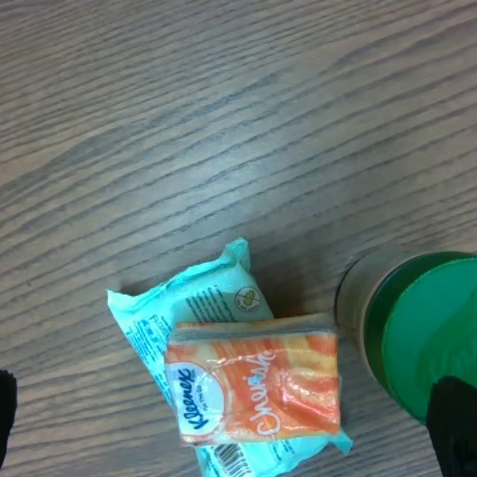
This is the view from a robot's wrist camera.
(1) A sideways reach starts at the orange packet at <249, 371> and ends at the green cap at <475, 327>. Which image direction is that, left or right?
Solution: right
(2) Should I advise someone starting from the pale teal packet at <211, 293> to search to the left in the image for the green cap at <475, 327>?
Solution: no
